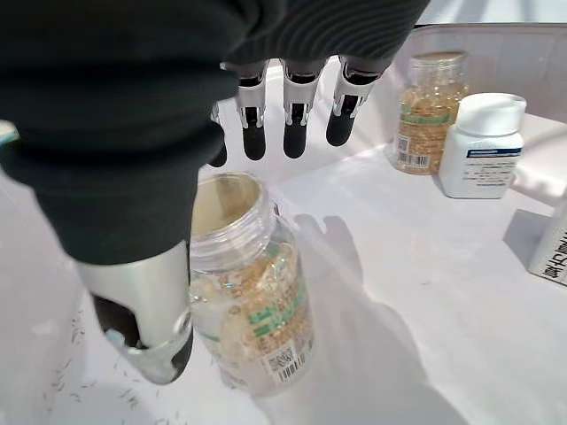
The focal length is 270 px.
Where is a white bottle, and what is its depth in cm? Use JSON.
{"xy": [478, 147], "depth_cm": 18.7}
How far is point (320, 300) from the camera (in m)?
0.169
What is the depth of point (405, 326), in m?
0.147
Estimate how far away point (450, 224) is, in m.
0.192
